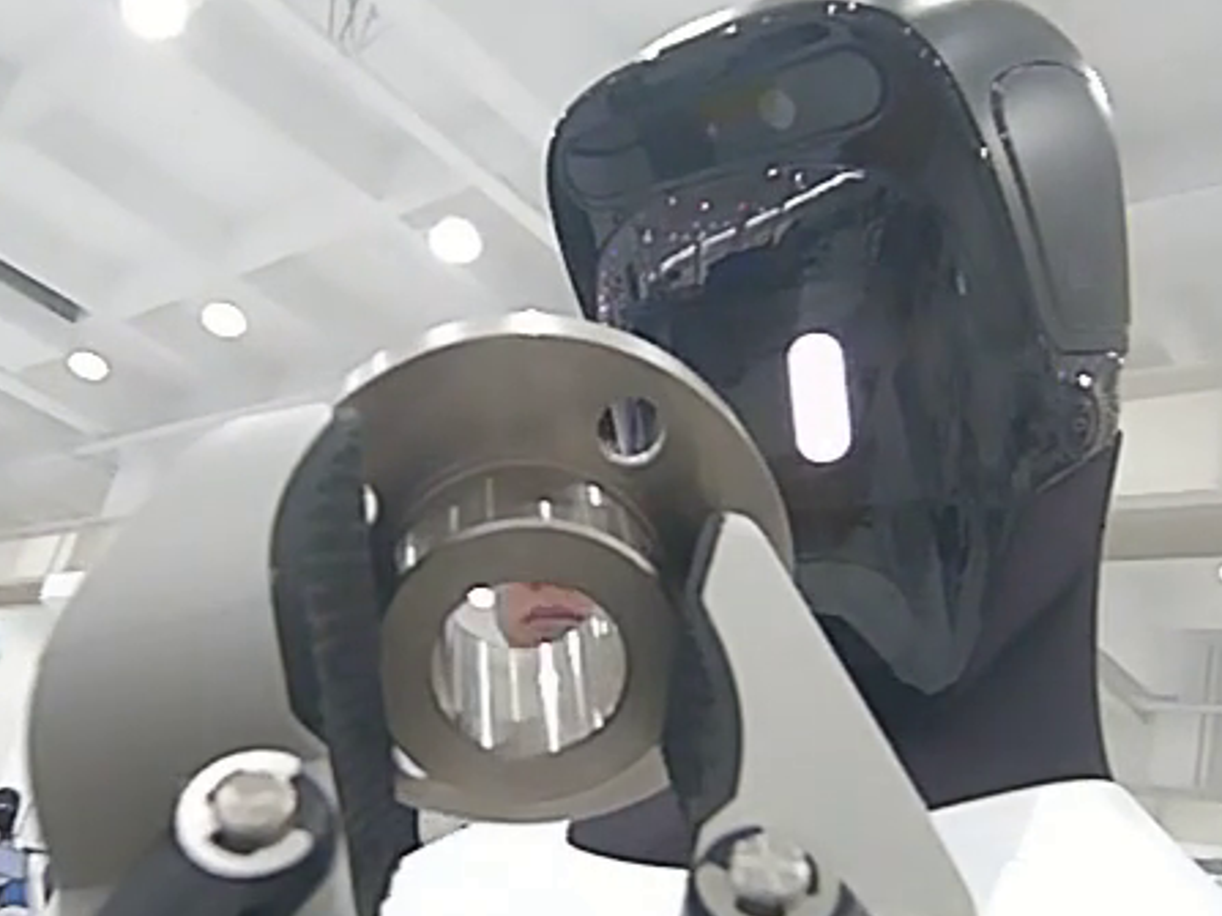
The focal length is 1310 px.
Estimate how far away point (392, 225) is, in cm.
619.3
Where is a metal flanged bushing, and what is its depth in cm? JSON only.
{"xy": [534, 452], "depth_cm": 12.8}
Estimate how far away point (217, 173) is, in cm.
621.2
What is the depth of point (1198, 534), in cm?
609.5
